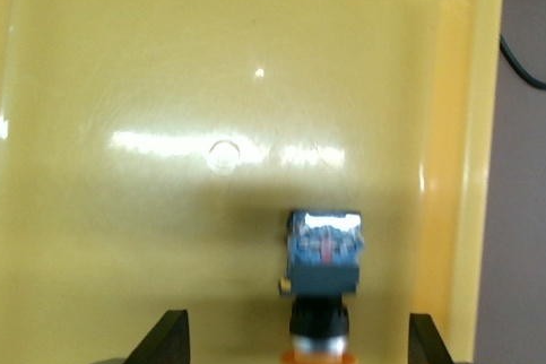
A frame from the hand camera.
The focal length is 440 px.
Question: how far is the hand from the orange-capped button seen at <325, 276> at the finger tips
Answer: Approx. 4.3 centimeters.

